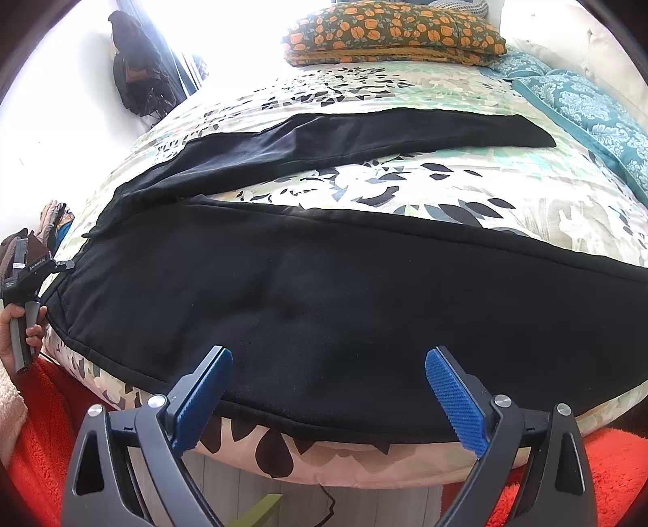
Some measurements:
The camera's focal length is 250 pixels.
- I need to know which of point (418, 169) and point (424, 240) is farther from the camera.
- Point (418, 169).
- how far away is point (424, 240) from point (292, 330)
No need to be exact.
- Approx. 123 mm.
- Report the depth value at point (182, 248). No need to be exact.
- Approx. 229 mm.
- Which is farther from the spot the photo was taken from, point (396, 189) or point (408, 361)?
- Point (396, 189).
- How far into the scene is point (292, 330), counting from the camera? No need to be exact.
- Approx. 167 mm.
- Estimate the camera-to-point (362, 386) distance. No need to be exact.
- Approx. 137 mm.
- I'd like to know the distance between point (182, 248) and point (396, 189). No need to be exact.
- Approx. 230 mm.
